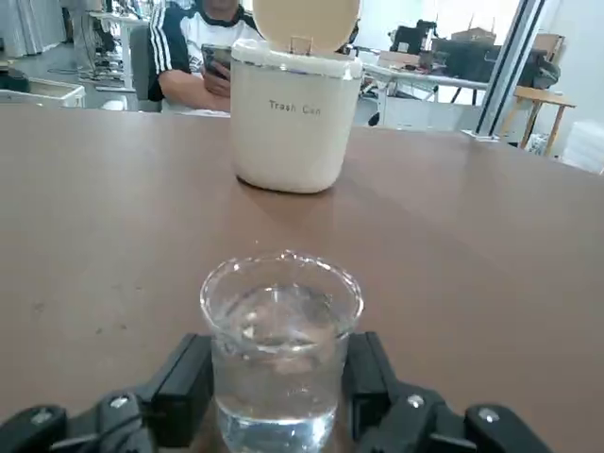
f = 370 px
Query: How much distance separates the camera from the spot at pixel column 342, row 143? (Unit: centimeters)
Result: 38.1 centimeters
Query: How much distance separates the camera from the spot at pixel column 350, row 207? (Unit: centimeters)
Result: 38.6 centimeters
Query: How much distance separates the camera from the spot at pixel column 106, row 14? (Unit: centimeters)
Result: 383.4 centimeters
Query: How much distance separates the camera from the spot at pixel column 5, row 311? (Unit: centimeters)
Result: 20.2 centimeters
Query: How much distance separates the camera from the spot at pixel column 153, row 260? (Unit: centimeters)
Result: 26.1 centimeters
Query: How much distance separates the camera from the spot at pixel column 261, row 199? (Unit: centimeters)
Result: 37.4 centimeters
